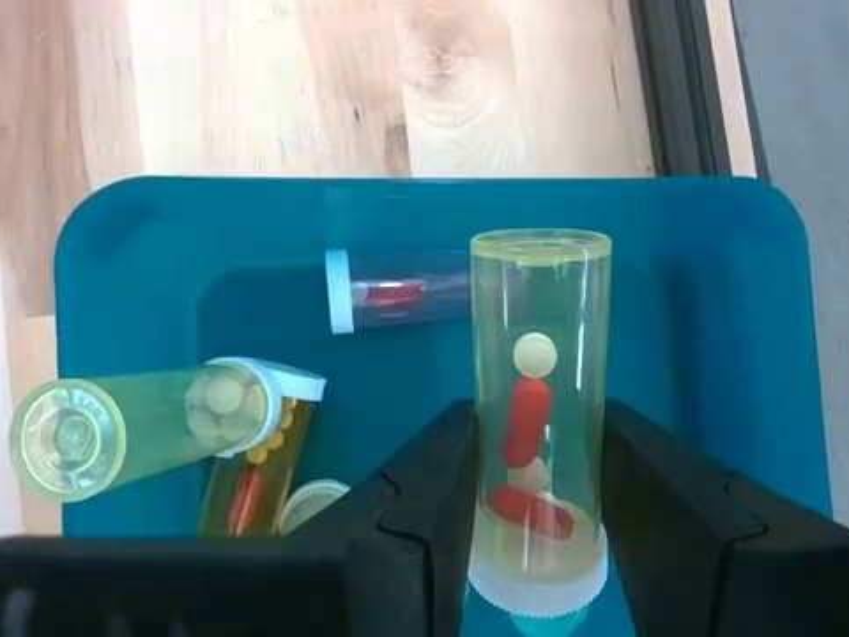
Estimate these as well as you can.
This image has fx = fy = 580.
The side of the gripper that the basket located at (145,230) is on is the left.
To grasp the pale yellow pill bottle located at (145,425), the jaws have to slide left.
Per the wrist feed, pointing the jaws at the white cap located at (531,593) needs a move down.
The pale yellow-green pill bottle located at (536,337) is located 1.0in from the end effector's fingertips.
The remaining forward travel before the fingers are even with the basket located at (145,230) is 1.6in.
The distance between the camera and the pale yellow pill bottle located at (145,425) comes out to 4.5in.
